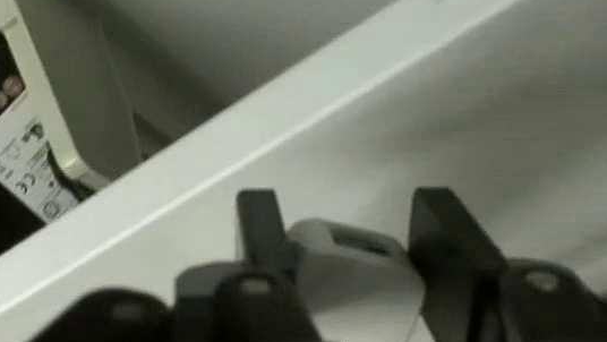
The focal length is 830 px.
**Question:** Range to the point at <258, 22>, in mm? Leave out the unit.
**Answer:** 561

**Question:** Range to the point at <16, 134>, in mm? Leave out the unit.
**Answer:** 454

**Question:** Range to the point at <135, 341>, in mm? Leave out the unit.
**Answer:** 109

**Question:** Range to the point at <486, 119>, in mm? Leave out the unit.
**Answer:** 204

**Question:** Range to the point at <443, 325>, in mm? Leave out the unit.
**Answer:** 151

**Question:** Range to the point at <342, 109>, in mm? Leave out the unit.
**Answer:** 185

